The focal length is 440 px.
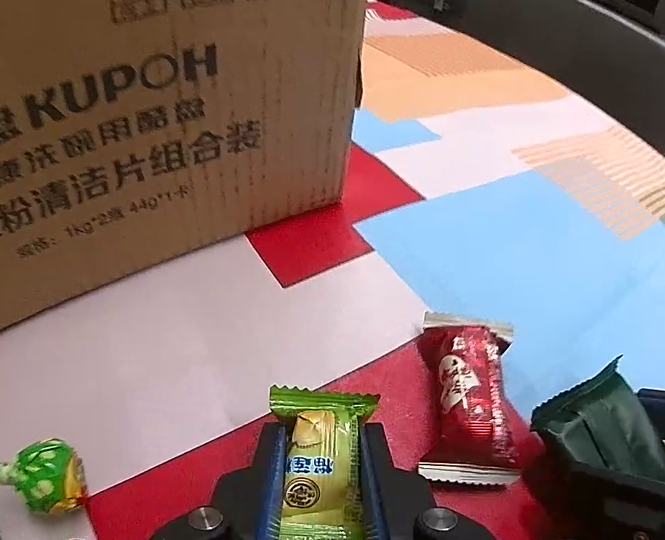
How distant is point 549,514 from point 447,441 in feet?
0.161

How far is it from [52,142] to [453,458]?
0.541 ft

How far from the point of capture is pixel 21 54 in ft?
0.308

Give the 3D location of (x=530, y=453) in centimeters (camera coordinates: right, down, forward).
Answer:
(7.2, 6.4, 13.7)

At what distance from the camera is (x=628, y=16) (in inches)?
84.10

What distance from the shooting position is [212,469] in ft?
0.418

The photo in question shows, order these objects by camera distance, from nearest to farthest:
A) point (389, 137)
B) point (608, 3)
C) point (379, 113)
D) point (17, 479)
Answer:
point (17, 479) < point (389, 137) < point (379, 113) < point (608, 3)

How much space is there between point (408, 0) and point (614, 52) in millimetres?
1508

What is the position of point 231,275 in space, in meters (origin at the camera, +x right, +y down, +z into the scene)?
(-0.043, 0.002, 0.186)

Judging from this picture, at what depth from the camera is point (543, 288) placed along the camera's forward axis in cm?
19.5

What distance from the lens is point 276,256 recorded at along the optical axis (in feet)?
0.640

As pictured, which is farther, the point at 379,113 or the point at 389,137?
the point at 379,113

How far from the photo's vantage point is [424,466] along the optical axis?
5.04 inches

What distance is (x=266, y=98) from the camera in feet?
0.508

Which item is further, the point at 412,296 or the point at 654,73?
the point at 654,73

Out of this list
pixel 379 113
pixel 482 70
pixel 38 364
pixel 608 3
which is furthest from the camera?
pixel 608 3

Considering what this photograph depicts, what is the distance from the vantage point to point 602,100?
1.553 ft

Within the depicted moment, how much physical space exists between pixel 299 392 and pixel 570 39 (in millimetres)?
624

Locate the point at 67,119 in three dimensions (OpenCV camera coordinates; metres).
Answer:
(-0.083, -0.051, 0.117)

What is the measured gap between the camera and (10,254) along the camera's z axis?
0.439 feet

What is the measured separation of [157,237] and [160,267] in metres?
0.018

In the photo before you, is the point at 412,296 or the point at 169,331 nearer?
the point at 169,331

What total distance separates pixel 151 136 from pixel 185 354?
8.1cm
